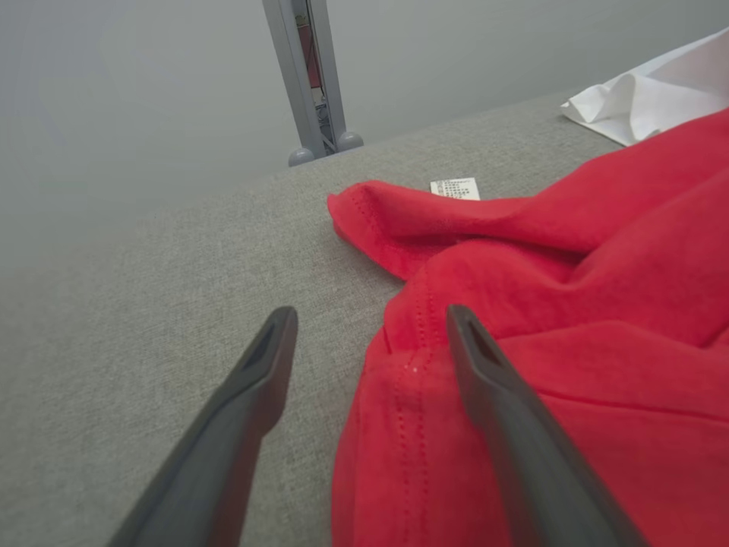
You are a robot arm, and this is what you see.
### Could you check which is nearer to the camera, the point at (401, 233) or the point at (254, 81)?
the point at (401, 233)

### I want to know how far the point at (554, 63) is from the camera. Give it in cm.
approximately 56.3 cm

### Can you tell how far the point at (97, 250) is from the camera (cm)?
approximately 23.3 cm

### Is the point at (595, 106) in front of the point at (239, 86), as seen from the camera? Yes or no?
yes

